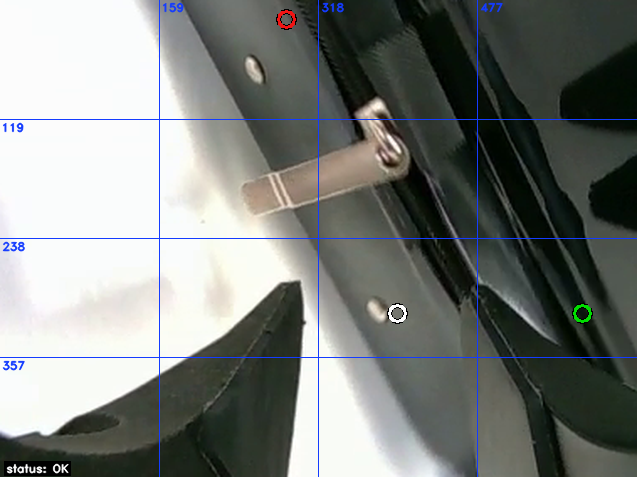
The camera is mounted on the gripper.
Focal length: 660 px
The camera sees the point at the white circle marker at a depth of 221 mm.
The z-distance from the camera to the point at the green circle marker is 157 mm.
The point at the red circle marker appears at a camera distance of 166 mm.
